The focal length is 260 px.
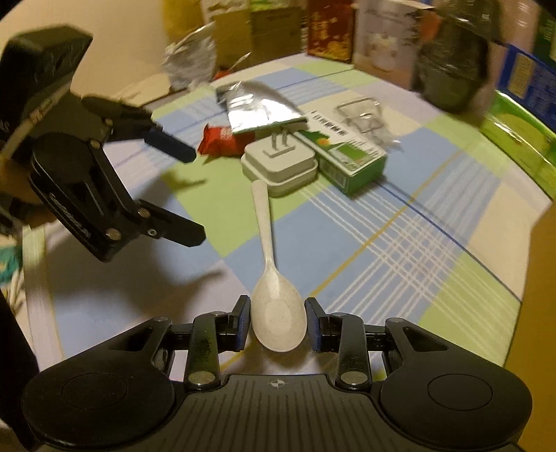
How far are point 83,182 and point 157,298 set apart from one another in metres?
0.109

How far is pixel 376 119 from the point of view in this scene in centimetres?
28.2

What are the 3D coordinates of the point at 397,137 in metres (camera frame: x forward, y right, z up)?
(0.301, 0.159, 0.137)

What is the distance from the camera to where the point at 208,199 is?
0.796ft

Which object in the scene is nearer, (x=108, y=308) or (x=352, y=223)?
(x=108, y=308)

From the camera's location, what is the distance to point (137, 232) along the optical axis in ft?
0.422

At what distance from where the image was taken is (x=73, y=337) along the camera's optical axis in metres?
0.159

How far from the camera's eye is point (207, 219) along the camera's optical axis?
0.228 meters

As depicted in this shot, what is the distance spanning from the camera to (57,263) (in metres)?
0.202

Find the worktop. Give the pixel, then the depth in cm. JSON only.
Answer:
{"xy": [400, 243], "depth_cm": 20.9}

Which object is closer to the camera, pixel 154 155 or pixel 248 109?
pixel 248 109

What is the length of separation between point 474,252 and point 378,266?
110 millimetres

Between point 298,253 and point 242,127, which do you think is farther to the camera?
point 242,127

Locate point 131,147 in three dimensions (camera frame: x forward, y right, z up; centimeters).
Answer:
(30.7, -20.4, 13.0)

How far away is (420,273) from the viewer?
0.192 m

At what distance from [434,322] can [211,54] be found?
1.224 meters

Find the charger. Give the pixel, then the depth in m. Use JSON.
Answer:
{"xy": [280, 163], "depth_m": 0.231}

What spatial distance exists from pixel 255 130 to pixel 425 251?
20.6 centimetres

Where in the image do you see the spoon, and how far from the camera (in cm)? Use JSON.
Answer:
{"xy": [275, 285], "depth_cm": 14.5}
